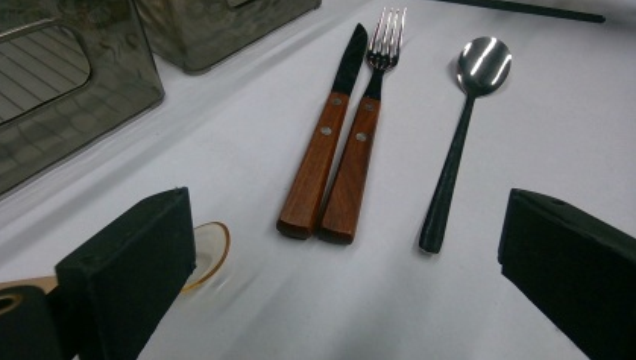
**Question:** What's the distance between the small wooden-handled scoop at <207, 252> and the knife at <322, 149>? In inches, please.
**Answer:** about 3 inches

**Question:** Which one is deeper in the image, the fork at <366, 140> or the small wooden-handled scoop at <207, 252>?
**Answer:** the fork

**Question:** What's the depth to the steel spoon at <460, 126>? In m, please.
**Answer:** about 0.20 metres

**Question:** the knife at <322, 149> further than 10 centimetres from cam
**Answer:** yes

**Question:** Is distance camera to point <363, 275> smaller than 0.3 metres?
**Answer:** yes

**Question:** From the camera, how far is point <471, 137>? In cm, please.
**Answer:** about 20 centimetres

